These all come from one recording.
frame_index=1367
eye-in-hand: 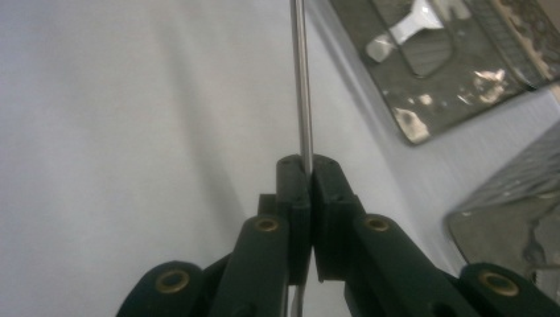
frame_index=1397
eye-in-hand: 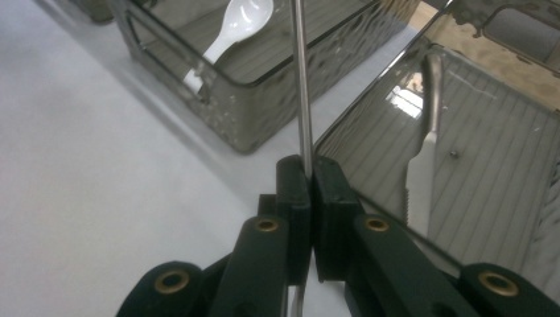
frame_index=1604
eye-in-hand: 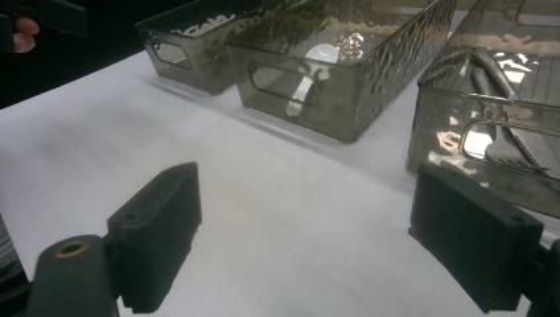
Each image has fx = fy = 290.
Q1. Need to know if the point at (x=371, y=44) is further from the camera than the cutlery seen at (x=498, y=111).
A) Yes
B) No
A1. A) Yes

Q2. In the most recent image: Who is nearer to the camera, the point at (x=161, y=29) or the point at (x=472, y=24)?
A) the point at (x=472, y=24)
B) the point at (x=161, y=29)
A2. A) the point at (x=472, y=24)

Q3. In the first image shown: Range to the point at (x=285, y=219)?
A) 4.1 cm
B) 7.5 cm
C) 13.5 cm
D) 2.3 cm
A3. B) 7.5 cm

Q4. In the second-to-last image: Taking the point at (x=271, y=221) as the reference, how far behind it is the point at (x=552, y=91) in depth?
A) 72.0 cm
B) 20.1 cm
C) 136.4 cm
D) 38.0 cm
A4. B) 20.1 cm

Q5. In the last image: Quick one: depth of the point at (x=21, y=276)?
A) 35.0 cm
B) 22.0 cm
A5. B) 22.0 cm

